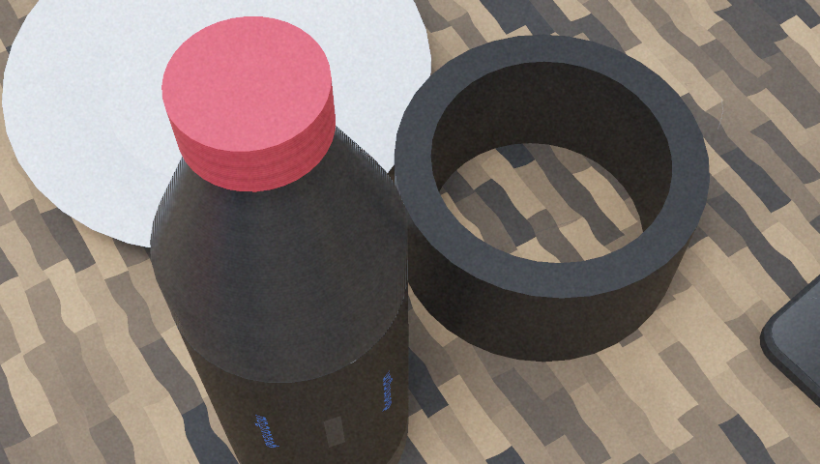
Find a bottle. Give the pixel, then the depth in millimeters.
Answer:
(282,252), 208 millimeters

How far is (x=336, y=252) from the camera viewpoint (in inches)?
8.41

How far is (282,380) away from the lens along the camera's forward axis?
23.7 cm

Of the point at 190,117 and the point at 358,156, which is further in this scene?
the point at 358,156

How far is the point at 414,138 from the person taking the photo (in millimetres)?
341

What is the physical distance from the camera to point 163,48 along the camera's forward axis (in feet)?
1.363

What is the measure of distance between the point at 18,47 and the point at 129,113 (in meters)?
0.048

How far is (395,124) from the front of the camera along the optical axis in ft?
1.264

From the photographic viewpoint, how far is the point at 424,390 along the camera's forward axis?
0.350 metres

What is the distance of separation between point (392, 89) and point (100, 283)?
0.411 feet

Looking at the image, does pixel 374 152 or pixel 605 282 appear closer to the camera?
pixel 605 282

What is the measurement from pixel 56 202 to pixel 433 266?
0.135 metres

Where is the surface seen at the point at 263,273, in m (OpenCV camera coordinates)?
(-0.029, 0.008, 0.210)

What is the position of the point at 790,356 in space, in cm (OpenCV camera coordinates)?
(12.3, 4.0, 34.7)

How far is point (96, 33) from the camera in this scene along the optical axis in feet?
1.354

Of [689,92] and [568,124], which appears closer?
[568,124]

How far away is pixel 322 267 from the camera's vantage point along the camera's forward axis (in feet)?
0.700

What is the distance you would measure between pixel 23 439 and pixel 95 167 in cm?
9.8
